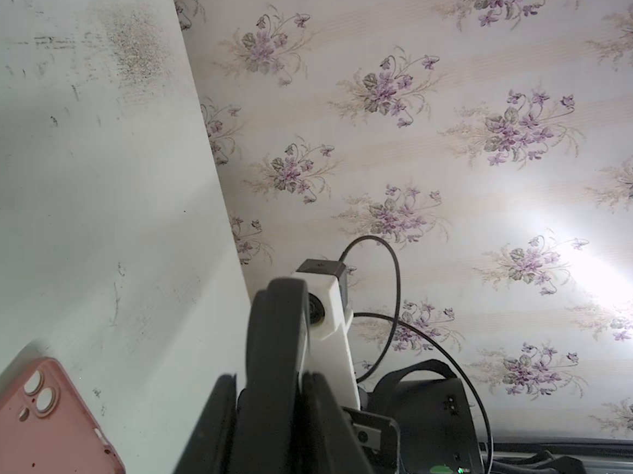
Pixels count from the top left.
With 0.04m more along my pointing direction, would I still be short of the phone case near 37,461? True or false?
True.

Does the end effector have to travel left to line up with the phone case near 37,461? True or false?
True.

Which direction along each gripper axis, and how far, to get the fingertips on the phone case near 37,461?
0.165m to the left / 0.192m down / 0.086m forward.

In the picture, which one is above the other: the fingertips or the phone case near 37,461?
The fingertips.

